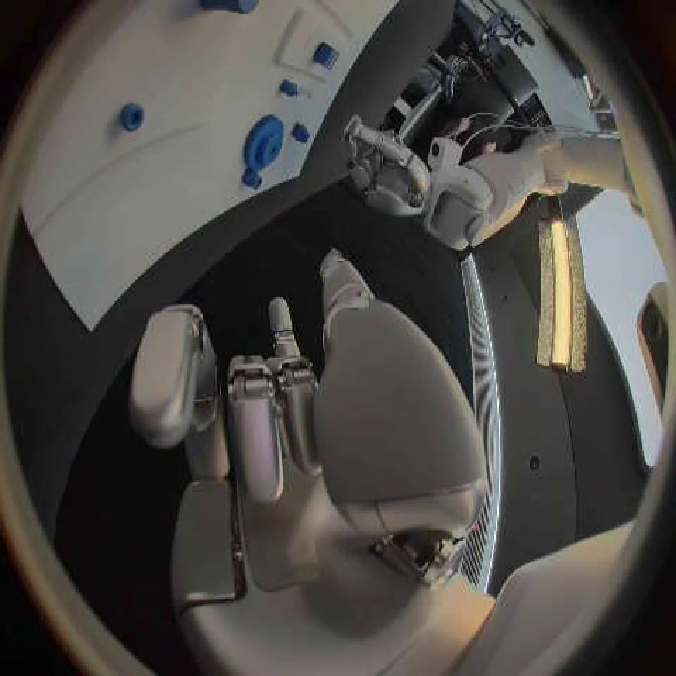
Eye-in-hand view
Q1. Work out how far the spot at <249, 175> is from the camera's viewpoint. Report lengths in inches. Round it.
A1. 8 inches.

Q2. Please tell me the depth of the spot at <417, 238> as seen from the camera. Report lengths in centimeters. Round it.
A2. 182 centimeters.

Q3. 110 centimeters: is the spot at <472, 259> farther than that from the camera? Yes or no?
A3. Yes.

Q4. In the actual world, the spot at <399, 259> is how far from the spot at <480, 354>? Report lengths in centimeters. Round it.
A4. 107 centimeters.

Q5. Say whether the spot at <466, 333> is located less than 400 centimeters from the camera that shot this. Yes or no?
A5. Yes.

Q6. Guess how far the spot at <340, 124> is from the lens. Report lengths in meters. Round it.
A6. 0.31 meters.

